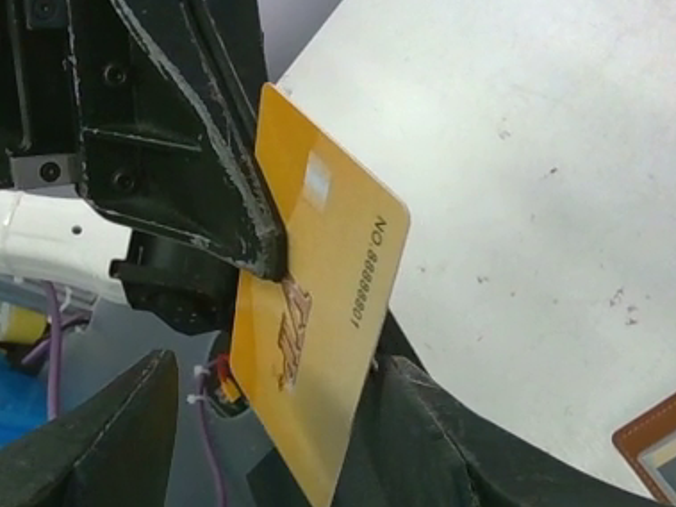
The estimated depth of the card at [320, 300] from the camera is 14.2 cm.
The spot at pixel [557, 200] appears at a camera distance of 44.1 cm.
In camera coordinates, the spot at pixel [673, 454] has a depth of 31.1 cm.
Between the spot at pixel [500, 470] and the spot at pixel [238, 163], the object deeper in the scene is the spot at pixel [238, 163].
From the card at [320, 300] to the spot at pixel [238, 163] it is 3.7 cm.
